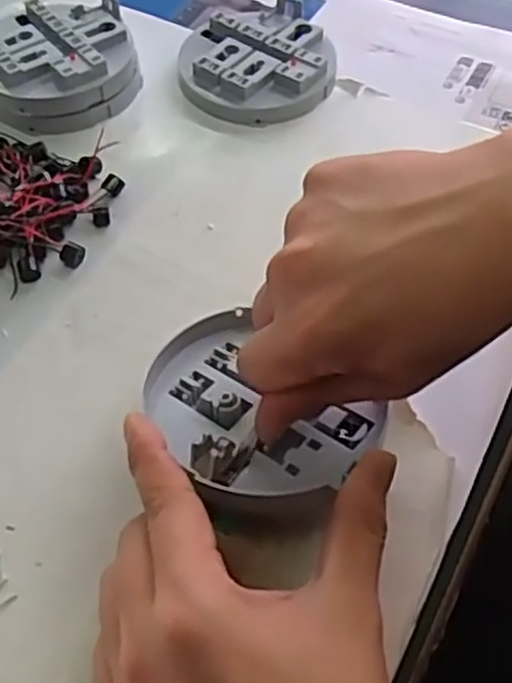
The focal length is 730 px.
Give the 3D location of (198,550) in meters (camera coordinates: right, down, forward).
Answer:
(-0.019, 0.069, 0.250)

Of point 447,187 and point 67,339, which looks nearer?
point 447,187

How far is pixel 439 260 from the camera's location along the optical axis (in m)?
0.244

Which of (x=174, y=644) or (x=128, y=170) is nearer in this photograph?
(x=174, y=644)

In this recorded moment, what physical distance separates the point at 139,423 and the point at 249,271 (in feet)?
0.411

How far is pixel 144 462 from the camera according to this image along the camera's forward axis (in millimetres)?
281

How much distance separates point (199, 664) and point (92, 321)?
7.56 inches

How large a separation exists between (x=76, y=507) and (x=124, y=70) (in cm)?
27.0

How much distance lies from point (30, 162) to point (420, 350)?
26.5 cm

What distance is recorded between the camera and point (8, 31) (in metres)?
0.453

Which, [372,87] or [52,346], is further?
[372,87]

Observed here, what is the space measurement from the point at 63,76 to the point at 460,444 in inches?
11.94

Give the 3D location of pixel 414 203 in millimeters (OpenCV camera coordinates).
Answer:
(55, -49, 254)

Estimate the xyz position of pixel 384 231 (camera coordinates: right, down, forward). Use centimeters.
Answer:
(4.4, -3.9, 25.2)

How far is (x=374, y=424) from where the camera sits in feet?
1.042

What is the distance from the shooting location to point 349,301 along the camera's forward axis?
251 millimetres

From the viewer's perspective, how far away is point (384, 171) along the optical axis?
266 millimetres

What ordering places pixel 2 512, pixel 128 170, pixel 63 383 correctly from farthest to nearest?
1. pixel 128 170
2. pixel 63 383
3. pixel 2 512

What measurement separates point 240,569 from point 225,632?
79mm

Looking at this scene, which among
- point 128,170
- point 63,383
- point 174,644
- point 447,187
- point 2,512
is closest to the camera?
point 174,644

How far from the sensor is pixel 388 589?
1.000ft

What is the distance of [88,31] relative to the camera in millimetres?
447

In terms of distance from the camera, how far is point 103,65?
42.8 cm
